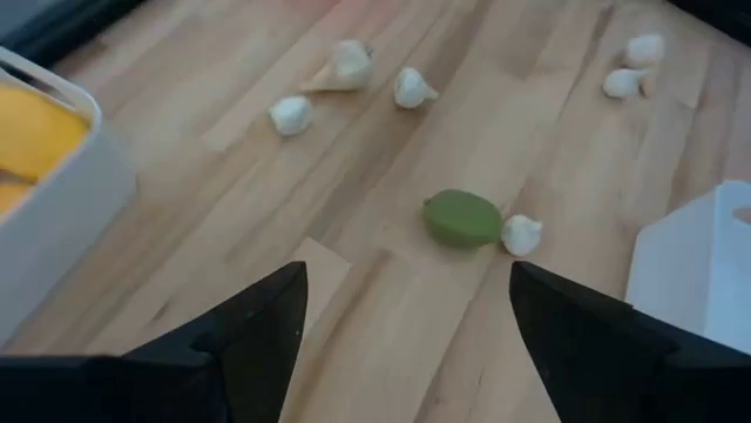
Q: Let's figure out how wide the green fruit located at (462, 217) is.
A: 5.8 cm.
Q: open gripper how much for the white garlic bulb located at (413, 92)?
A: 3.1 cm.
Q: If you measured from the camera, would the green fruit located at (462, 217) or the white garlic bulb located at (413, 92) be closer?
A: The green fruit.
